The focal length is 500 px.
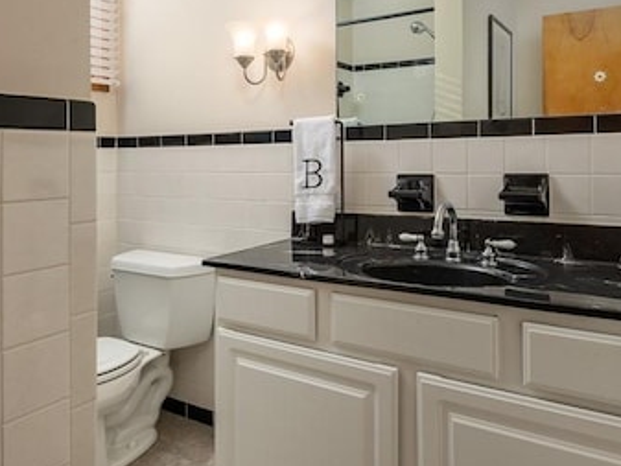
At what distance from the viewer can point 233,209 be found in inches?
84.1

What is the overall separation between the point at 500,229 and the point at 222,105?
1.27 m

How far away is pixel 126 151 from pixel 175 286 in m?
0.81

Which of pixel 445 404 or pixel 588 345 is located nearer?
pixel 588 345

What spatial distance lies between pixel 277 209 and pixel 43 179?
1166mm

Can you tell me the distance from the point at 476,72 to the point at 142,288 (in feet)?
5.12

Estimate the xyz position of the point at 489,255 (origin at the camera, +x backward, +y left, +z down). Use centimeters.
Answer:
(-151, -55, 6)

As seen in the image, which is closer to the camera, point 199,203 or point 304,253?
point 304,253

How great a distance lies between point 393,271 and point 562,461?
66 centimetres

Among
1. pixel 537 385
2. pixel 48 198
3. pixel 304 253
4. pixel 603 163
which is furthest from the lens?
pixel 304 253

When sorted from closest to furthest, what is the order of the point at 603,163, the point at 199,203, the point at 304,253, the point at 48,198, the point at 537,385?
the point at 48,198 < the point at 537,385 < the point at 603,163 < the point at 304,253 < the point at 199,203

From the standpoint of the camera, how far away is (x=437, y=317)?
1203 mm

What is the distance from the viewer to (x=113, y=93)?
248 cm

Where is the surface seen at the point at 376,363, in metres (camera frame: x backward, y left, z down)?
(-1.31, -0.17, 0.32)

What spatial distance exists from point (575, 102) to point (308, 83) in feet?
3.17

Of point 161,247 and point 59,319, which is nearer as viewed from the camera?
point 59,319

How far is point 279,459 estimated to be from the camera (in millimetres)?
1506

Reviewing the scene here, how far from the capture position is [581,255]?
1.44m

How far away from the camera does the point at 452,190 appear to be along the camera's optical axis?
5.41ft

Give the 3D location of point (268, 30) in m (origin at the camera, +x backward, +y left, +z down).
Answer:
(-1.91, 0.17, -0.82)

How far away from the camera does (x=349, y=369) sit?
1343 mm

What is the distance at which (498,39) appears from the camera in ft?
5.02

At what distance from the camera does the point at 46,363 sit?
946mm
